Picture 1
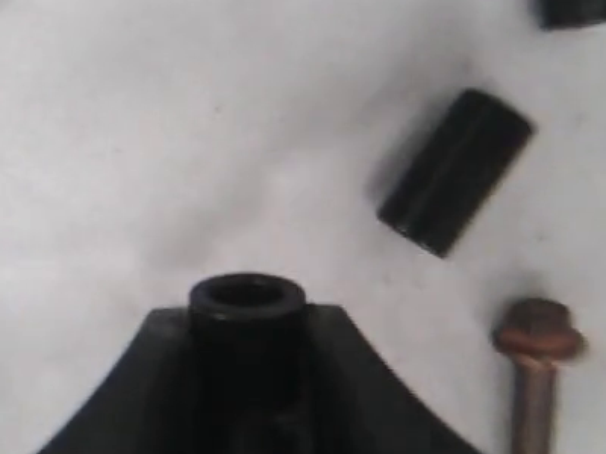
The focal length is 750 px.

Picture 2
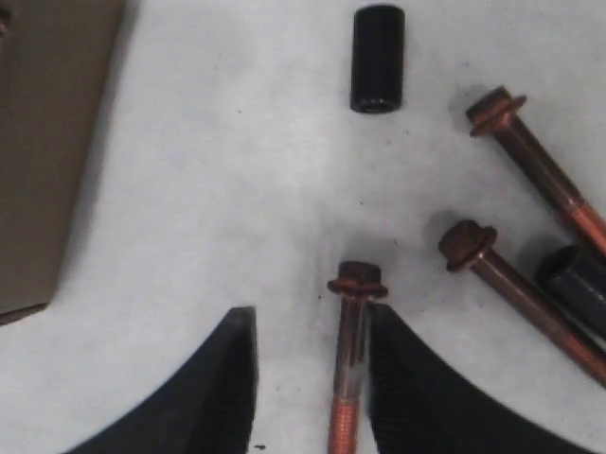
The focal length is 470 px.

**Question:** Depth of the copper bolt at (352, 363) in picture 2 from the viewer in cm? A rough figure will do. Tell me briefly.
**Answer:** Looks like 16 centimeters.

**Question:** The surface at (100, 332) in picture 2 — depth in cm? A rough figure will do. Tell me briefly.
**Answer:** It's roughly 18 centimeters from the lens.

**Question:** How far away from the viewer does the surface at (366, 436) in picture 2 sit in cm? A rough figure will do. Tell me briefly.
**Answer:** Depth: 17 centimeters.

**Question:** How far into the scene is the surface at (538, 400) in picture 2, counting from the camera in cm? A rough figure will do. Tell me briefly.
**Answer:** I'd estimate 16 centimeters.

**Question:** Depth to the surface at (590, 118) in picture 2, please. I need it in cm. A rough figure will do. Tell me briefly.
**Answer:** 17 centimeters from the camera.

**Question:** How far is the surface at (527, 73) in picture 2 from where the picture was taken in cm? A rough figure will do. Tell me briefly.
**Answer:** I'd say 17 centimeters.

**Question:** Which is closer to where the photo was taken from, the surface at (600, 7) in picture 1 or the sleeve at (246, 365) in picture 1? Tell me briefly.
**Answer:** The sleeve at (246, 365) in picture 1.

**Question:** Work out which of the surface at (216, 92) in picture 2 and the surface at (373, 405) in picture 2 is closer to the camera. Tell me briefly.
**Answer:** I'd say the surface at (373, 405) in picture 2.

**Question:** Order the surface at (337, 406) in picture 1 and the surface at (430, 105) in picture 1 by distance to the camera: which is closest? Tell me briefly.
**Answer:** That would be the surface at (337, 406) in picture 1.

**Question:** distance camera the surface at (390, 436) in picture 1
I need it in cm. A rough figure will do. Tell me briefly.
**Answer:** 8 centimeters.

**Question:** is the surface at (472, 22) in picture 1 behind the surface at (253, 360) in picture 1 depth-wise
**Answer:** yep

